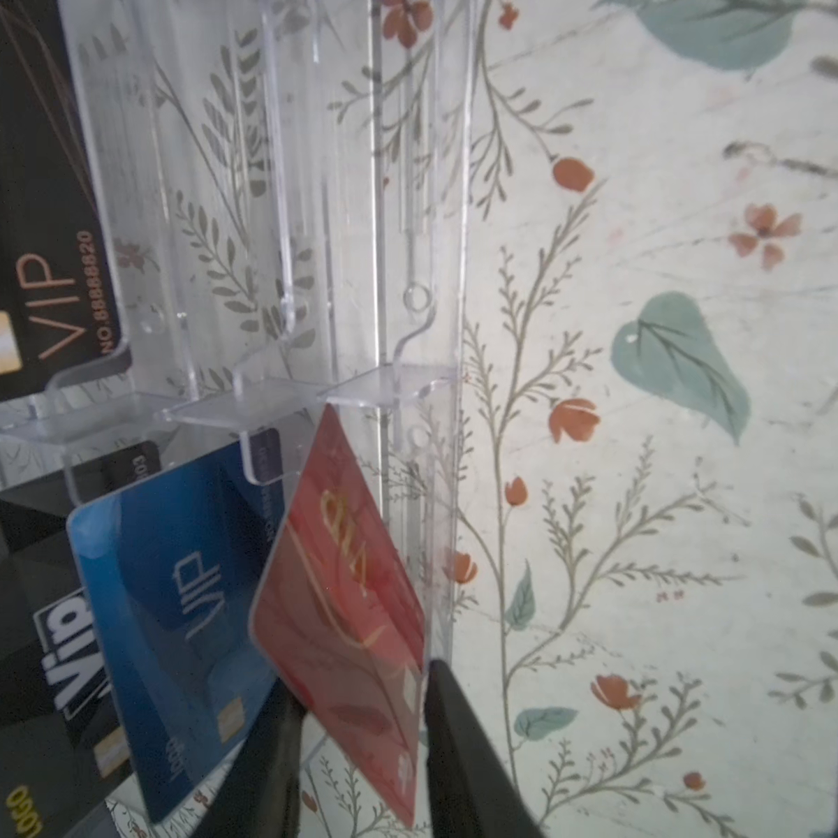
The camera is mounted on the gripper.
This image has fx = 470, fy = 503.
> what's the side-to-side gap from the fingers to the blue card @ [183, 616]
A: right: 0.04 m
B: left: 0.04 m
B
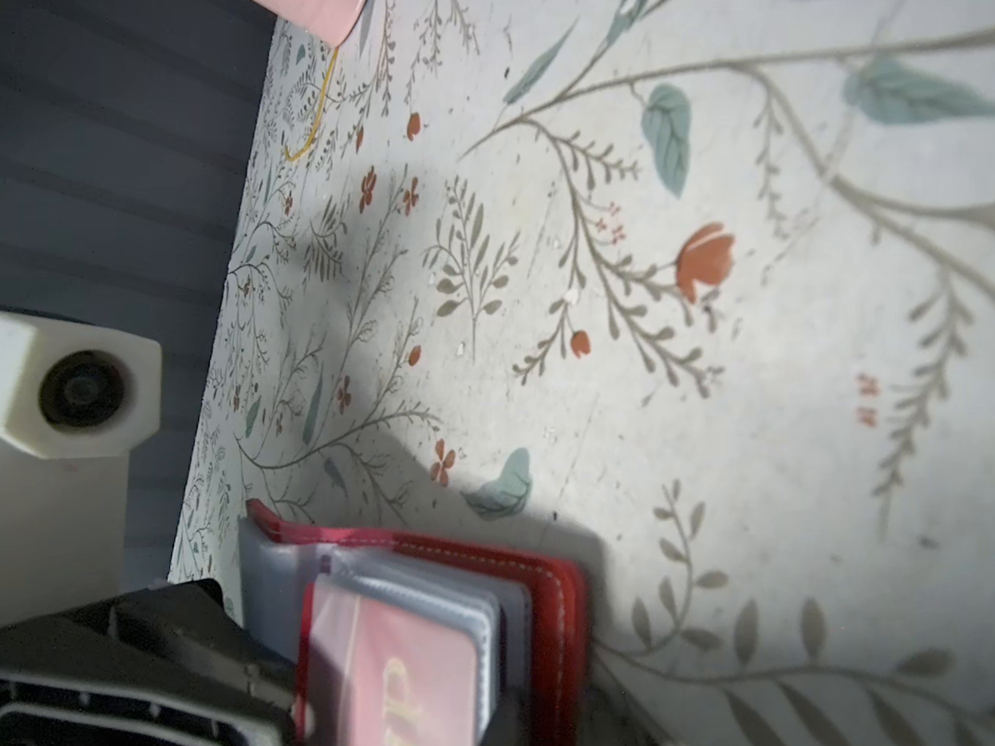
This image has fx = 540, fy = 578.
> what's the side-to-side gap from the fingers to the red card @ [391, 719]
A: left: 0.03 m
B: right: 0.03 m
A
